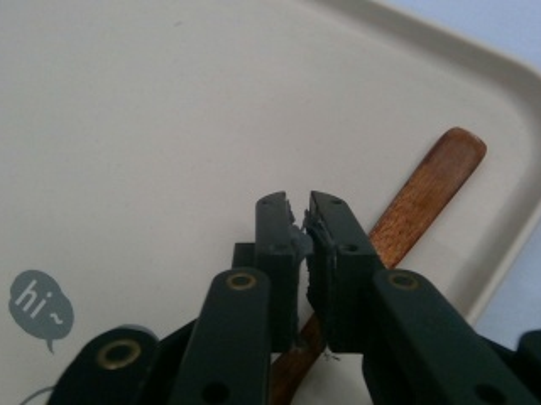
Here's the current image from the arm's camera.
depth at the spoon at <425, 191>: 12.7 centimeters
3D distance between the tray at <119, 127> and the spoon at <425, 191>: 12.9 centimeters
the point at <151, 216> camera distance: 14.2 centimeters
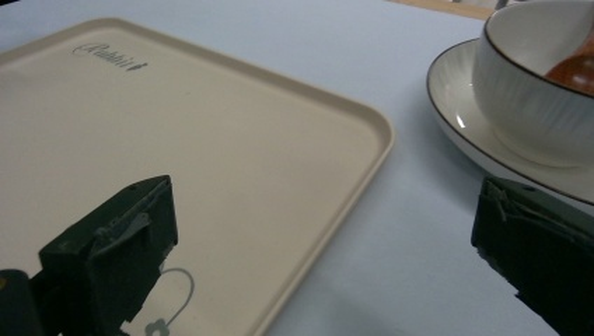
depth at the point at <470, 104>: 22.5 centimeters
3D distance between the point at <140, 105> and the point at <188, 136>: 6.4 centimeters
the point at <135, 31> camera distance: 34.2 centimeters
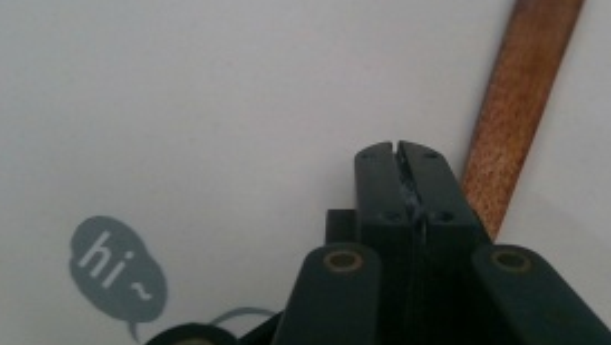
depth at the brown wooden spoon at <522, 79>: 11.5 centimeters
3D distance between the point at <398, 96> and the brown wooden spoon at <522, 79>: 3.1 centimeters
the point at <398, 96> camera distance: 12.4 centimeters
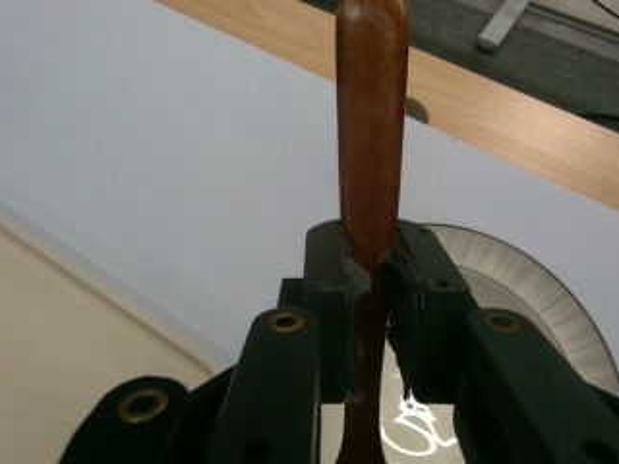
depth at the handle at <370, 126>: 7.4 centimeters
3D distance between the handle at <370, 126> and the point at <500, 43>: 146.8 centimeters
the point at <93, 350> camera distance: 25.0 centimeters
